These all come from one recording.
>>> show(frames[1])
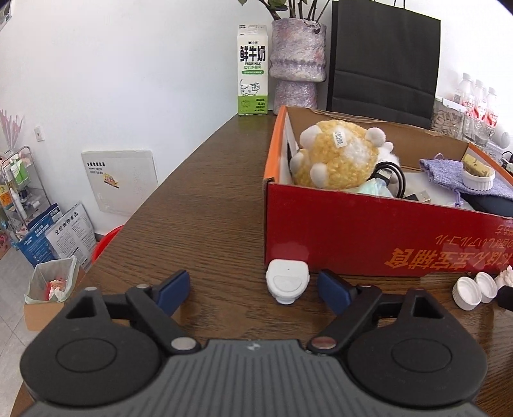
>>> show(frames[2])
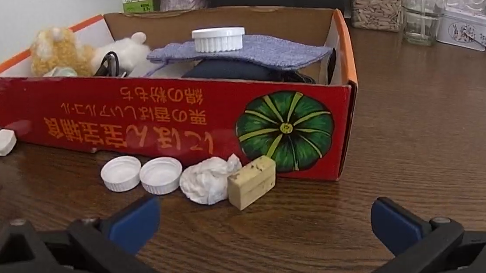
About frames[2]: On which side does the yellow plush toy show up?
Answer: left
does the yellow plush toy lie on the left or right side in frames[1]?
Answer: right
